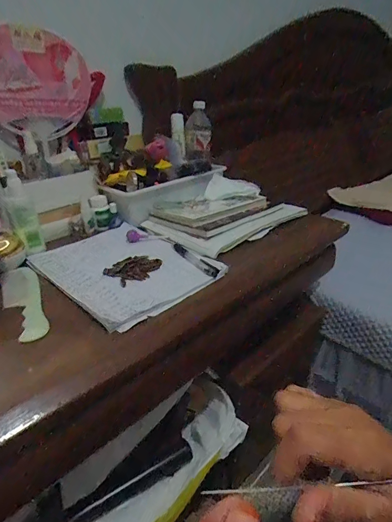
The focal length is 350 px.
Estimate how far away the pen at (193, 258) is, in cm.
56.5
